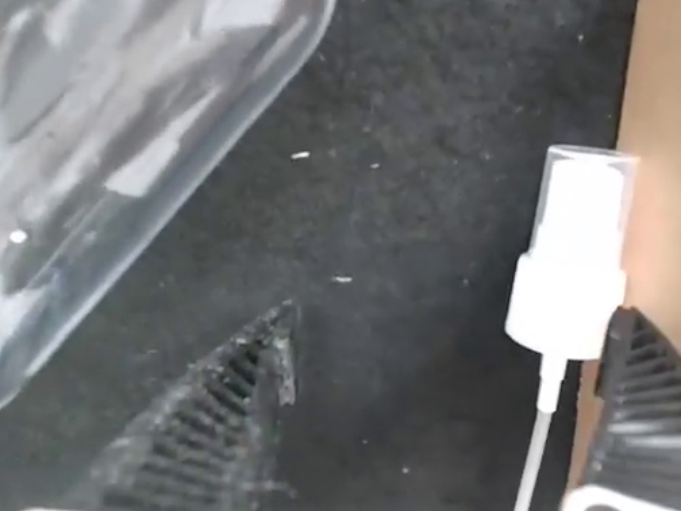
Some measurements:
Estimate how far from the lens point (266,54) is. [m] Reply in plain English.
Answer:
Measured from the camera, point (266,54) is 0.118 m away.
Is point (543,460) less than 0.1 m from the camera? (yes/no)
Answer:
no
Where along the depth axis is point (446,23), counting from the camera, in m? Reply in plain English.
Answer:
From where the picture was taken, point (446,23) is about 0.120 m away.
